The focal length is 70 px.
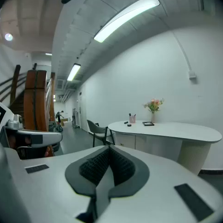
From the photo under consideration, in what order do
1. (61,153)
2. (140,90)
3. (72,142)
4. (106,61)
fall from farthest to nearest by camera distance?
(72,142) → (106,61) → (61,153) → (140,90)

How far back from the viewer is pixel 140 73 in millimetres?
1098

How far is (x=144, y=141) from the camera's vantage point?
27.83 inches

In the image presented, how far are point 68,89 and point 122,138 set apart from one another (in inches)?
178.35

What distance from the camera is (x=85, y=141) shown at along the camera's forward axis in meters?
2.21

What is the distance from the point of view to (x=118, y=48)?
4.560ft

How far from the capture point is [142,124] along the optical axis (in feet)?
2.82

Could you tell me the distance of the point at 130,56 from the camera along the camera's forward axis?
119.2 centimetres

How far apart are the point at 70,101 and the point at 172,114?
17.092 ft

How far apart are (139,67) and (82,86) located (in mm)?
3027

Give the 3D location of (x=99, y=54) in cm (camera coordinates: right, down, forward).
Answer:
(-38.0, -191.9, 191.6)

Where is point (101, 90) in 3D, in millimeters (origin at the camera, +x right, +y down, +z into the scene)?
(-309, -630, 2027)

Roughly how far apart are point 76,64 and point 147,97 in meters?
2.21

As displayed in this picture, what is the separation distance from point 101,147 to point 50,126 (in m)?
2.10

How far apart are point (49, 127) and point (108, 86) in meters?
1.88

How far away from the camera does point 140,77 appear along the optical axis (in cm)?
110.1

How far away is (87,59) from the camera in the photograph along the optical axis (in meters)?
2.08

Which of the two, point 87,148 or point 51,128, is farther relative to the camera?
point 87,148

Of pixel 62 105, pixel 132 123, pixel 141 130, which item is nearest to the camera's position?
pixel 141 130

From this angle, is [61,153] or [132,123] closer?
[132,123]

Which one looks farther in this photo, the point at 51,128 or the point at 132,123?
the point at 51,128

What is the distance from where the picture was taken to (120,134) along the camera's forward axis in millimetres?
769

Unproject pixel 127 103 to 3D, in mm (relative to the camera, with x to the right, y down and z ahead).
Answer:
(316, -168, 1362)
